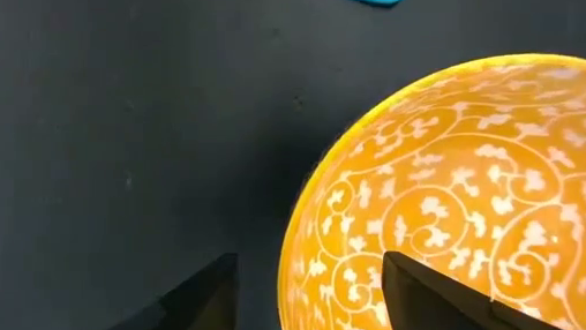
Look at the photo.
1. which direction should the robot hand go, and how much, to face the yellow bowl at x=475, y=179 straight on
Answer in cm.
6.4 cm right, 1.6 cm up
2. Moving forward 6 cm along where it's aimed, does the hand stay short of the yellow bowl at x=475, y=179? (yes/no)
no
